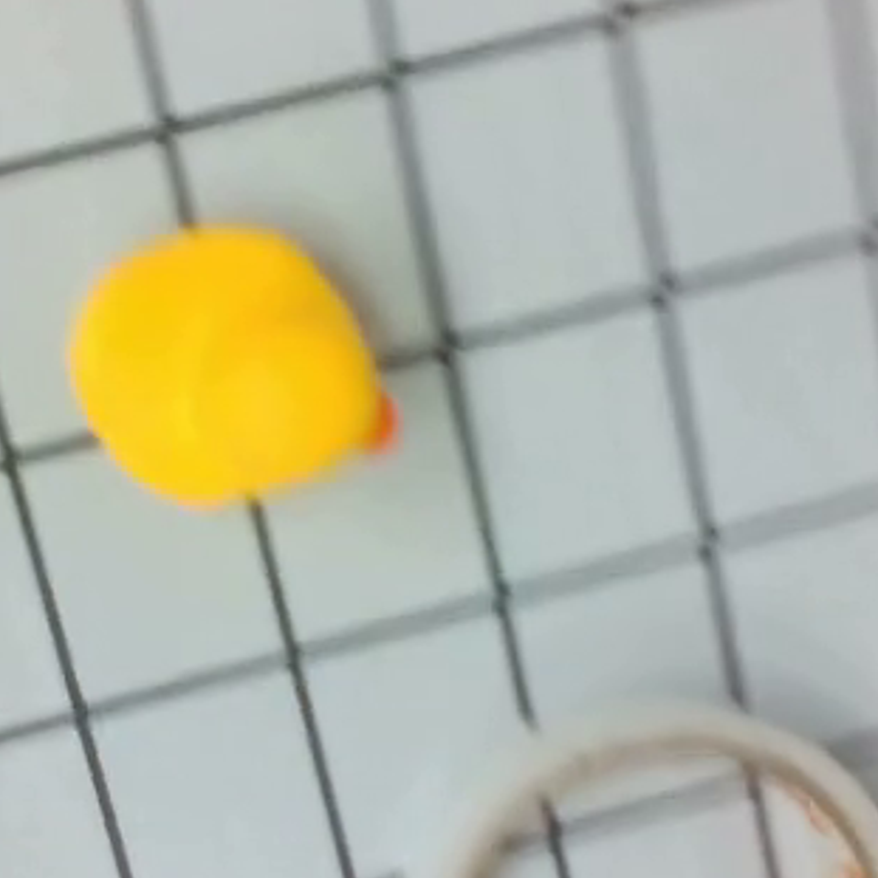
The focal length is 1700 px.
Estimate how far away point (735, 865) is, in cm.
34.6
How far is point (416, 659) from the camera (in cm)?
33.0
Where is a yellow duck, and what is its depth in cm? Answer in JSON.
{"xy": [221, 365], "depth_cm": 28.0}
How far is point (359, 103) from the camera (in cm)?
30.9
